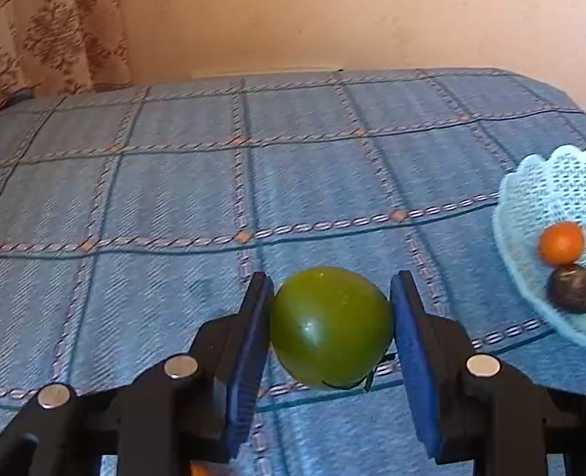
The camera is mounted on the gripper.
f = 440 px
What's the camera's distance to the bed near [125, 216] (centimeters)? roughly 34.6 centimeters
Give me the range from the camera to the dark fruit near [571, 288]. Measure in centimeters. roughly 25.6 centimeters
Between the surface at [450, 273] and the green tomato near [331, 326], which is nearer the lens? the green tomato near [331, 326]
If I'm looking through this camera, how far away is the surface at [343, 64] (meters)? roughly 1.125 meters
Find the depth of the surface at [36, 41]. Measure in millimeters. roughly 612 millimeters
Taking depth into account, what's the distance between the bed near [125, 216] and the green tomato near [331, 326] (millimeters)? roughly 283 millimeters
